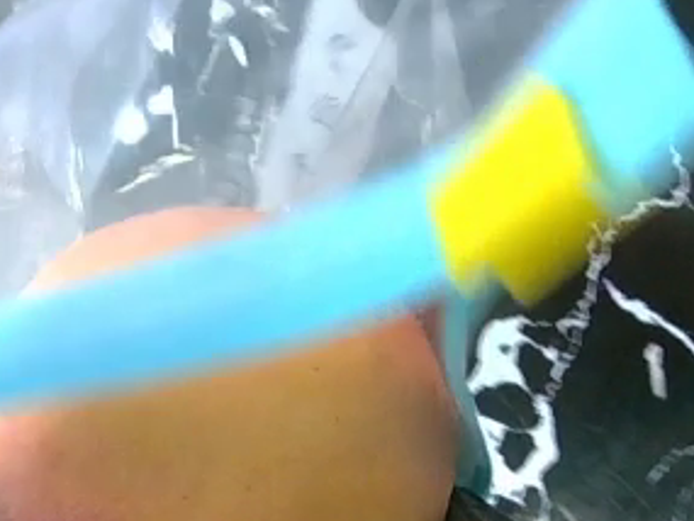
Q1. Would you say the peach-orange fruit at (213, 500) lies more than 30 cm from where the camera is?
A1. nope

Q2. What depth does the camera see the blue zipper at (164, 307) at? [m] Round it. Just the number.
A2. 0.10

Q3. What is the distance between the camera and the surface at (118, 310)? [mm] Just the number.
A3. 98

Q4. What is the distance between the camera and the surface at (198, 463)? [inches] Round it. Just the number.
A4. 4

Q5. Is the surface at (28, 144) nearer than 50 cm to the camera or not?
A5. yep

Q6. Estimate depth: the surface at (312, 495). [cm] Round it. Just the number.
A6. 11

